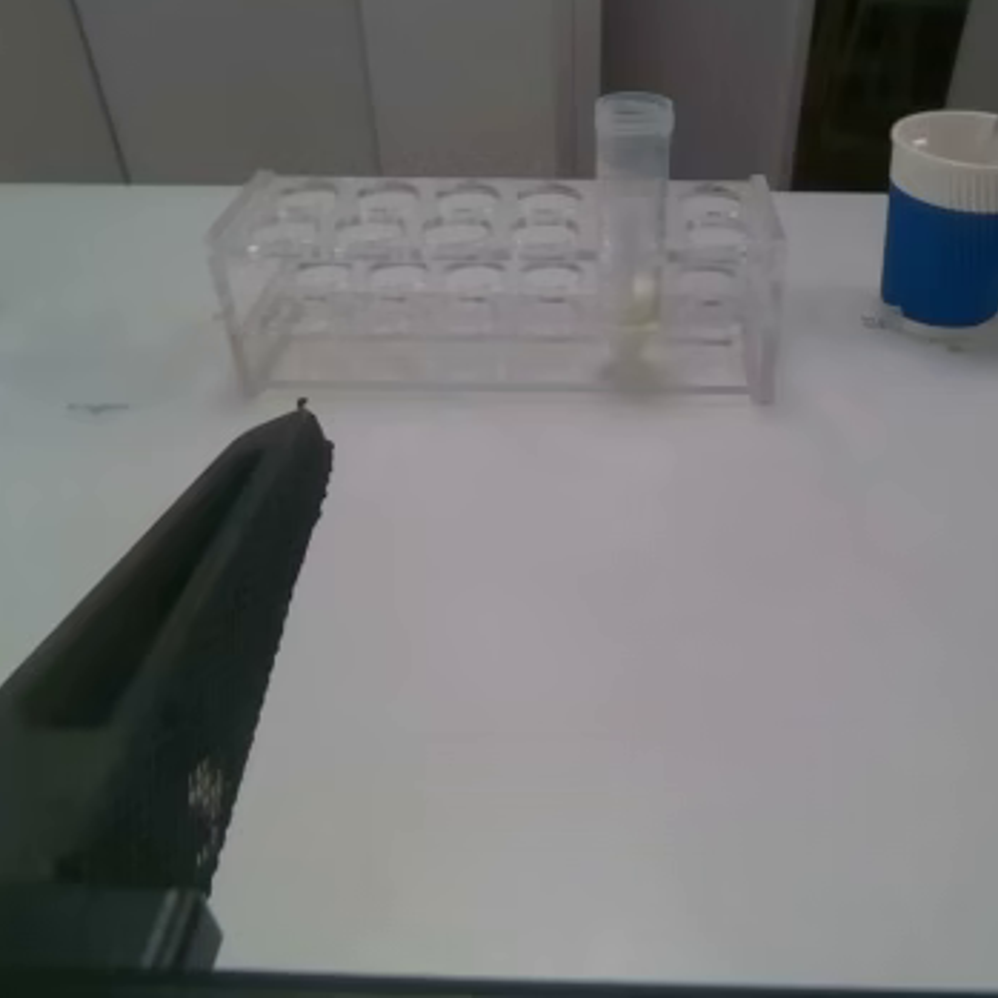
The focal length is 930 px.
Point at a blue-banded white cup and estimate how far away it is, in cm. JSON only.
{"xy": [967, 178], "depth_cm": 40.0}
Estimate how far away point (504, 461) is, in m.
0.38
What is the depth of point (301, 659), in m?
0.30
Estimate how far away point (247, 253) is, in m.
0.38
